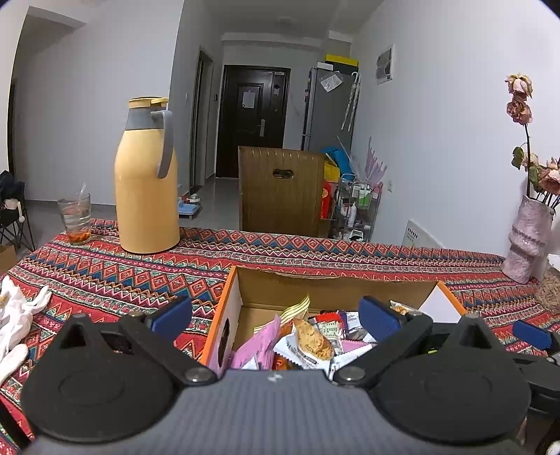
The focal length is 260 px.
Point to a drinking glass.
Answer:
(75, 219)

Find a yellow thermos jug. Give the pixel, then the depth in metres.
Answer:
(147, 179), 0.434 metres

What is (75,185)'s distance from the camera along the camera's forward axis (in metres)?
2.48

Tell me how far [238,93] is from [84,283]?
15.150ft

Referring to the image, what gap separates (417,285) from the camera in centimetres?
35.9

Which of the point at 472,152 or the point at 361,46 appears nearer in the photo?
the point at 472,152

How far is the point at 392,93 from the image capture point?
171.4 cm

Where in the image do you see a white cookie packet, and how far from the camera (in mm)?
[310, 341], 236 mm

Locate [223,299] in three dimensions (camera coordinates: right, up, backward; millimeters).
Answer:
(-59, -73, -280)

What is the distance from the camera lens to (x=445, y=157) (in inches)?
43.87

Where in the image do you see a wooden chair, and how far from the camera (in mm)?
(280, 189), 1117 mm

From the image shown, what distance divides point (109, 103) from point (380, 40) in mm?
2851

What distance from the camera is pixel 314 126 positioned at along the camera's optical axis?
9.037 feet

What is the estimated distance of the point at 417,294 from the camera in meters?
0.37

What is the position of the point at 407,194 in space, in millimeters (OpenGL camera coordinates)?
(850, 252, -1530)

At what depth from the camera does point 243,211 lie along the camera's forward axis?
3.610ft

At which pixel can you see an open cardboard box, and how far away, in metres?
(242, 280), 0.363 metres

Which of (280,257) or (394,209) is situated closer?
(280,257)

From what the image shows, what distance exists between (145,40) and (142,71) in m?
0.37

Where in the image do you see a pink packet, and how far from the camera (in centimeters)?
(257, 345), 23.0 centimeters

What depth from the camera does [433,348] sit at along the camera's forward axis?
8.3 centimetres

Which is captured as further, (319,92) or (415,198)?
(319,92)

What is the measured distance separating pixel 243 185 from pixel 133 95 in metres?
2.13
